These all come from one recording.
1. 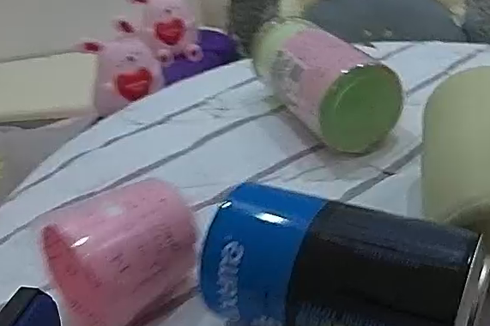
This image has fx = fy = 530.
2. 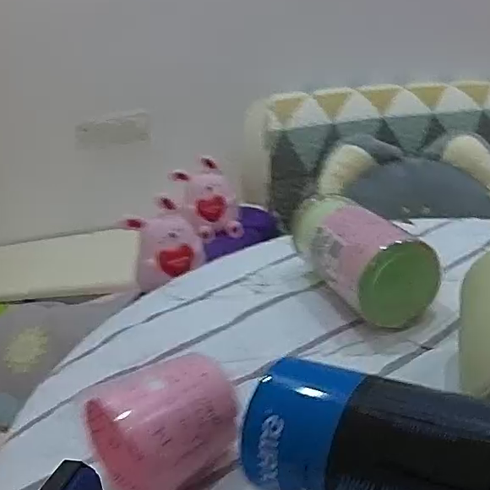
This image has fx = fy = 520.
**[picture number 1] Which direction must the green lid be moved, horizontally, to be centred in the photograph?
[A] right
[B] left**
B

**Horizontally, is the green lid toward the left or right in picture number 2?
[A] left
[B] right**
B

